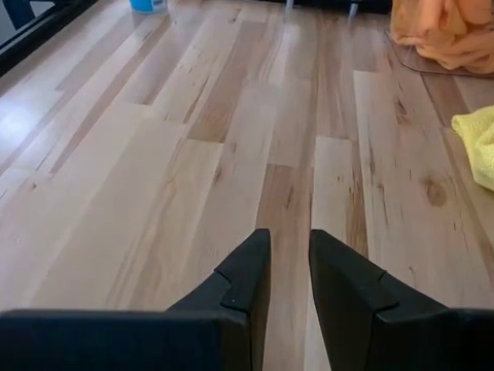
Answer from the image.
(1) Sideways and up-down adjustment to point the claw at the orange cloth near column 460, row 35? I need it in cm. Number only. Use signs: + is right and down.
Solution: (23.4, -9.4)
(2) Project the fingertip-to-orange cloth vector onto the approach axis: how long is it? I need it in cm. Number only.
Solution: 35.3
